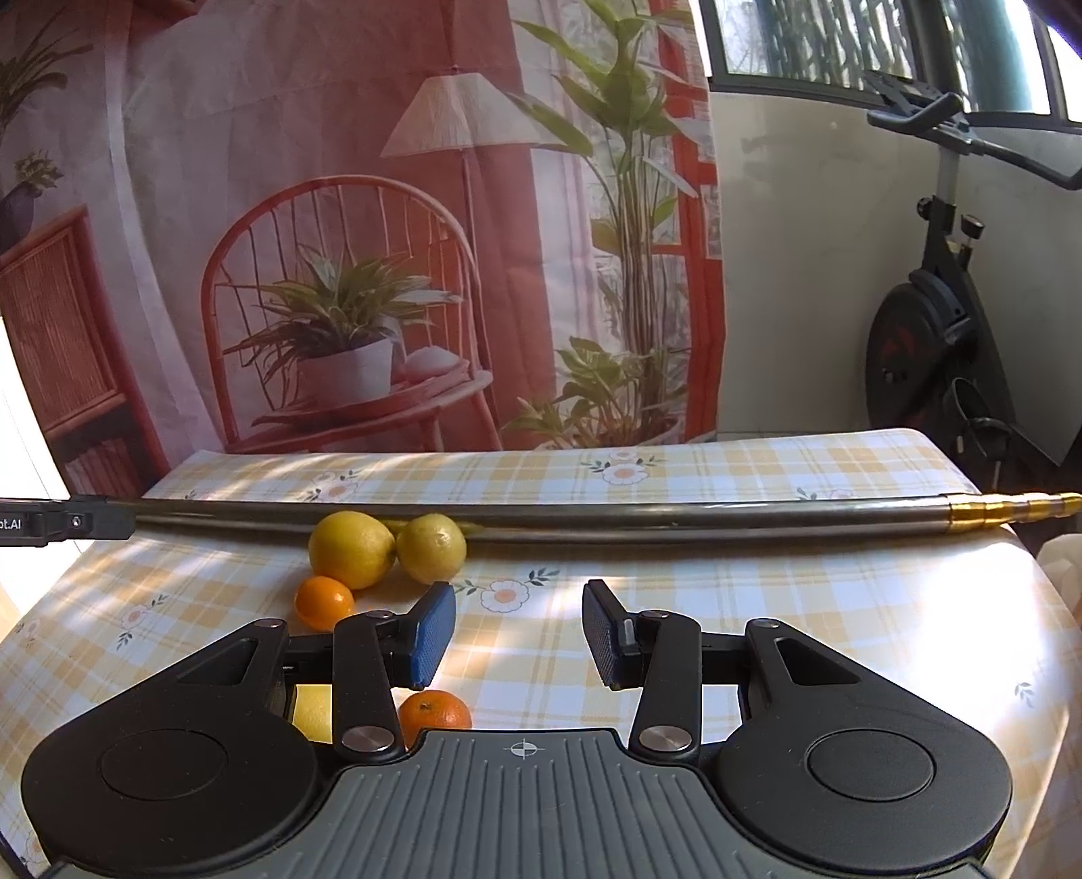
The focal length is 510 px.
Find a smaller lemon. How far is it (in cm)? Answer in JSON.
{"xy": [431, 546], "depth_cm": 31.7}
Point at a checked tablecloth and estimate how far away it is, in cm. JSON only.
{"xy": [812, 609], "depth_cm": 26.1}
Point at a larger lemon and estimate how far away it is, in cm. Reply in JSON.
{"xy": [352, 550], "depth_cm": 31.6}
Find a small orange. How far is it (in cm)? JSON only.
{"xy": [325, 600], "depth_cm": 29.6}
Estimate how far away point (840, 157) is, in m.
0.929
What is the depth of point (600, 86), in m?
0.631
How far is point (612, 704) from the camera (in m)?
0.238
